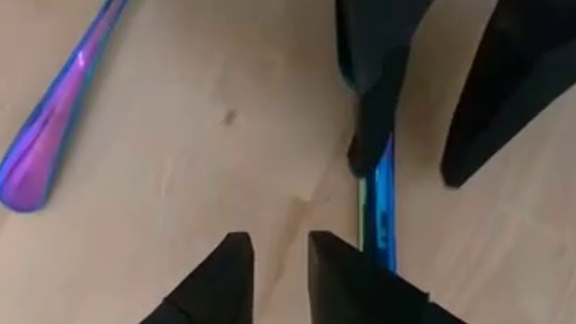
Is the gripper's aim off the purple handle @ (29, 166) by no more than 2 inches? Return a boolean.
=> False
what is distance of the purple handle @ (29, 166) to the camera
=> About 7.5 inches.
